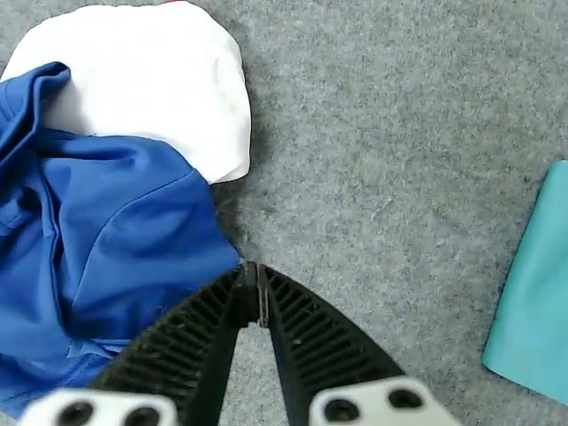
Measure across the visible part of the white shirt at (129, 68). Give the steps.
Actual size ≈ 13.3 cm
Endpoints: (27, 33), (250, 110)
Apparent size = √((250 − 27)² + (110 − 33)²) = 236 px
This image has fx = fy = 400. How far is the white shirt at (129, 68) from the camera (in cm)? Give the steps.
Distance from the camera = focal length × actual size ÷ apparent size = 400 × 13.3 ÷ 236 = 22.5 cm
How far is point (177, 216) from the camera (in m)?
0.223
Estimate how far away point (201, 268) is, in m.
0.239
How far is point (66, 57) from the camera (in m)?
0.225
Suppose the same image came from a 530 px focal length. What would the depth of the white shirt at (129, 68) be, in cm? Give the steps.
Distance from the camera = focal length × actual size ÷ apparent size = 530 × 13.3 ÷ 236 = 29.9 cm
